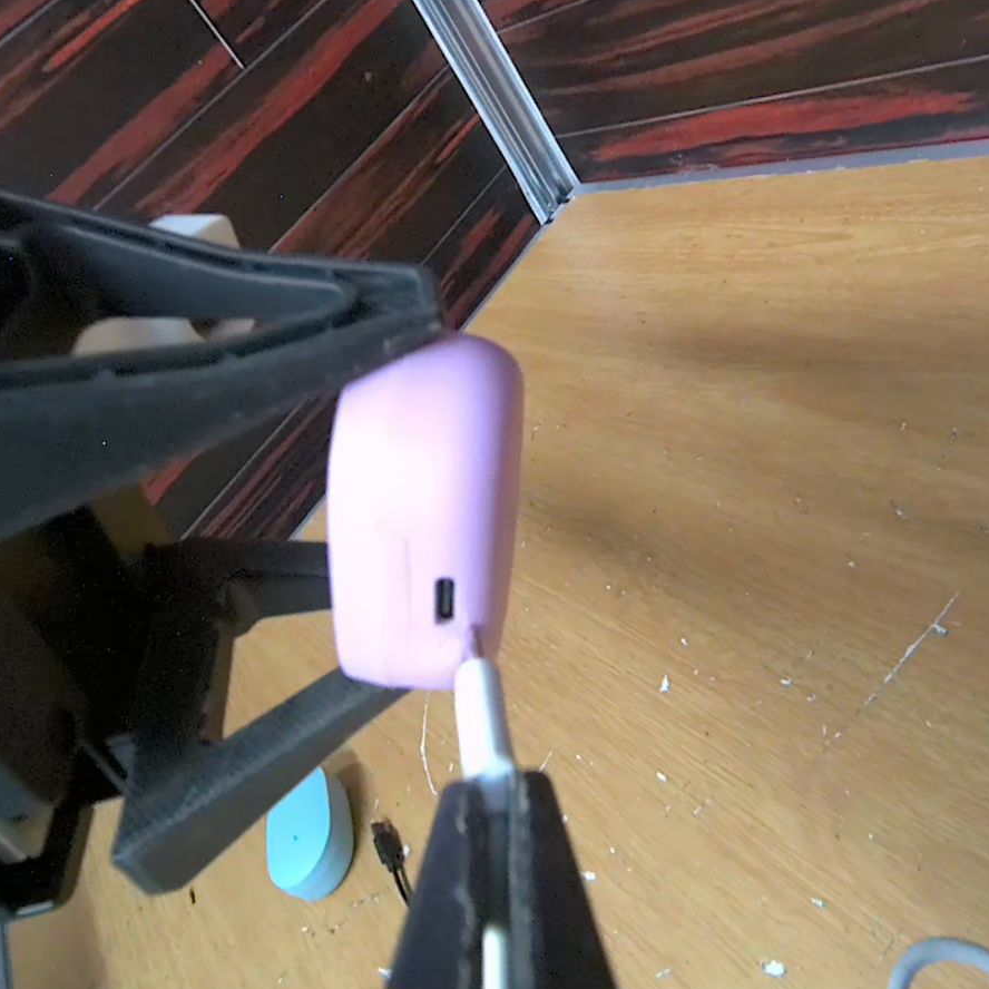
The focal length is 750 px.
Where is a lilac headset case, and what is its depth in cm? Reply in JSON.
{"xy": [426, 429], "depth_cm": 10.2}
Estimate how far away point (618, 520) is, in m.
0.42
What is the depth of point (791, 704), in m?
0.30
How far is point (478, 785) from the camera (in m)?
0.09
